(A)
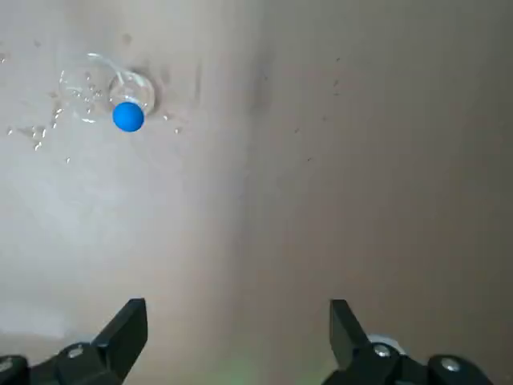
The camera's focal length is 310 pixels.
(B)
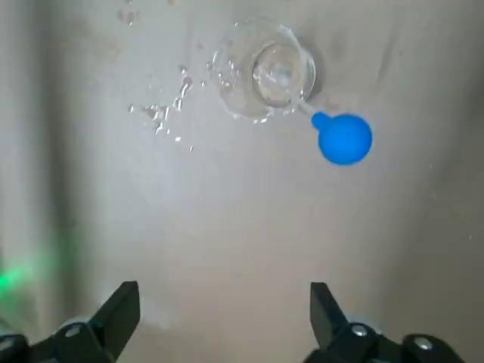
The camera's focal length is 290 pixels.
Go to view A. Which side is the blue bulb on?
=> Left.
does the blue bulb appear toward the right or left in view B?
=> Right.
